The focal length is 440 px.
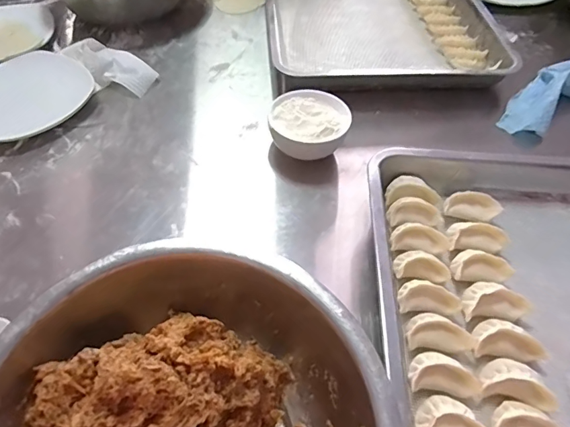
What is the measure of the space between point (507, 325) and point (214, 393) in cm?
25.4

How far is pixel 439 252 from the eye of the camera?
455 mm

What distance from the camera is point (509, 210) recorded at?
0.50 m

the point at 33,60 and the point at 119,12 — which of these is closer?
the point at 33,60

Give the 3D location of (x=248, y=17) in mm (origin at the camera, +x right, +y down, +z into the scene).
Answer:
(-65, -342, 756)

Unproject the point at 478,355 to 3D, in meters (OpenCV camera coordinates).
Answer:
(0.161, 0.118, 0.394)

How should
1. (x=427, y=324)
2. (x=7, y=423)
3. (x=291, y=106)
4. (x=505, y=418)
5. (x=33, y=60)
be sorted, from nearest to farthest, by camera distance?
(x=7, y=423), (x=505, y=418), (x=427, y=324), (x=291, y=106), (x=33, y=60)

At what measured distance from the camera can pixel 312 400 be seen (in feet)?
1.18

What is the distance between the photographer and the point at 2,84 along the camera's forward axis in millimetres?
566

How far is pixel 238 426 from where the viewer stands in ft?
1.07

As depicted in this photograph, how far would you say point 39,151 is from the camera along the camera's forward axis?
543 mm

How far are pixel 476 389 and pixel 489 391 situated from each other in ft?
0.04

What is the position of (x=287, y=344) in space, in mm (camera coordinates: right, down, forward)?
(1, 110, 383)

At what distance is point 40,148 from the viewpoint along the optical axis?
0.55m

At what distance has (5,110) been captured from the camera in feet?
1.77

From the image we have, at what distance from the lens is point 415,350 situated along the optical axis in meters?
0.40

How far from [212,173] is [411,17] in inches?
18.07

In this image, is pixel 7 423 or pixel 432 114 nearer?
pixel 7 423

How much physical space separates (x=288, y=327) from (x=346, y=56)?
0.46 m

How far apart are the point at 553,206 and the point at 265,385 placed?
0.37 m

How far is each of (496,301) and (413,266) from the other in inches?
2.93

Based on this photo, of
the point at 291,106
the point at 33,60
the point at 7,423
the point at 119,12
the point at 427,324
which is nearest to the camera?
the point at 7,423

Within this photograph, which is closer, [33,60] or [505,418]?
[505,418]
